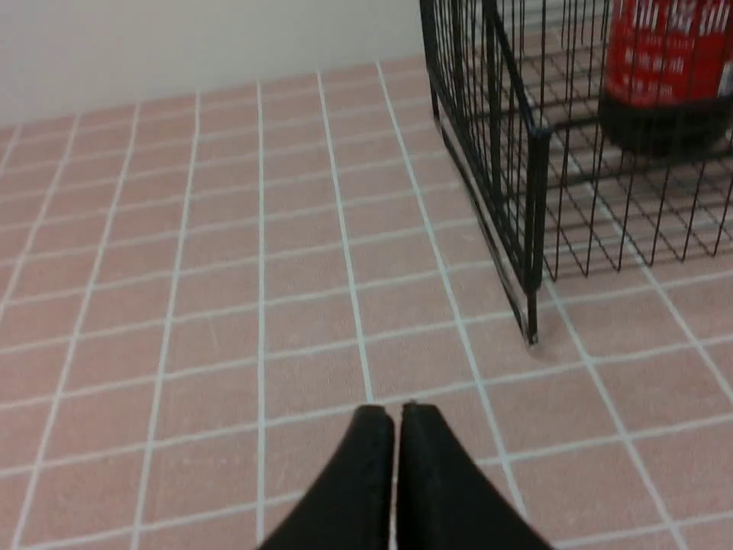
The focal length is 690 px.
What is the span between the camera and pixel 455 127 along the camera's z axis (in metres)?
0.408

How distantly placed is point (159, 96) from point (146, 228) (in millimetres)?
195

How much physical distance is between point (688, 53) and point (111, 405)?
31.5 cm

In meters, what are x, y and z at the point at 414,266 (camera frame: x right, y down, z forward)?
(0.025, -0.005, 0.364)

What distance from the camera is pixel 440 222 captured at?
391 millimetres

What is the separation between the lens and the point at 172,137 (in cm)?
51.9

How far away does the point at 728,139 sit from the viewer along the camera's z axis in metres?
0.396

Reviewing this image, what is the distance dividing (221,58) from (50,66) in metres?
0.133

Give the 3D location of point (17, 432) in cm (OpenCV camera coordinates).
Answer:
(-15.7, 7.1, 31.4)

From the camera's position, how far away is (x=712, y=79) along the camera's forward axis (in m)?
0.333

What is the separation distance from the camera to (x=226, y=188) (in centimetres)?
45.2

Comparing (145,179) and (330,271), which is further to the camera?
(145,179)

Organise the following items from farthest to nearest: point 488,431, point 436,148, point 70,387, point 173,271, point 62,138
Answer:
1. point 62,138
2. point 436,148
3. point 173,271
4. point 70,387
5. point 488,431

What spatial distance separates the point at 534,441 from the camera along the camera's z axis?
271 millimetres

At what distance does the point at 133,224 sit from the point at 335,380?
0.196 m

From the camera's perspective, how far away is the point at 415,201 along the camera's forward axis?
41.1cm

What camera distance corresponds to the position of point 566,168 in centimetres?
38.7

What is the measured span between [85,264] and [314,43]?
0.266m

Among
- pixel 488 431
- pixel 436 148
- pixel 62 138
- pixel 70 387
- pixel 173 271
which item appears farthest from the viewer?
pixel 62 138

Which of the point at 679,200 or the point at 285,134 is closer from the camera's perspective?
the point at 679,200

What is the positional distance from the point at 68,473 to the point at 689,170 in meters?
0.356

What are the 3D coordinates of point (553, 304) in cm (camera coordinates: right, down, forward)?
(8.9, 1.4, 32.8)

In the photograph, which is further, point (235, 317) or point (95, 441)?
point (235, 317)
